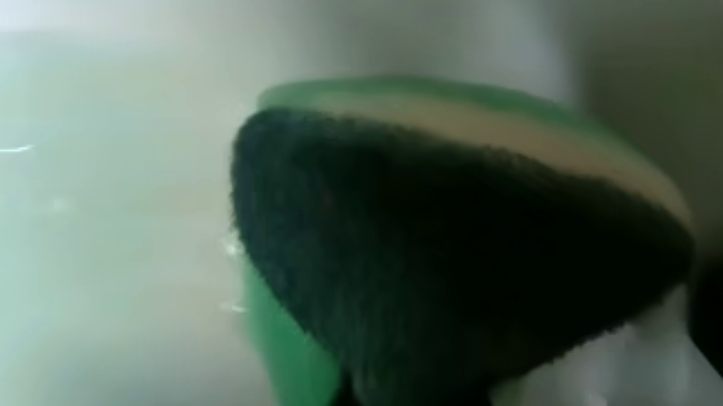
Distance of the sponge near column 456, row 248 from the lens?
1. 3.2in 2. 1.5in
1. 3.2in
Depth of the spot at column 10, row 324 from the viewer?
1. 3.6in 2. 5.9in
1. 3.6in
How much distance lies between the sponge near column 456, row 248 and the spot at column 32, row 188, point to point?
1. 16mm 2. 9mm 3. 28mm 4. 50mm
4. 50mm
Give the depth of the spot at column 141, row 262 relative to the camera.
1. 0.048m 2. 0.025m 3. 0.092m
3. 0.092m
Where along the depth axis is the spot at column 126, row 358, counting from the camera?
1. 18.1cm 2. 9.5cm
2. 9.5cm
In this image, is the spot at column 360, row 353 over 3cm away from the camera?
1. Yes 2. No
1. Yes
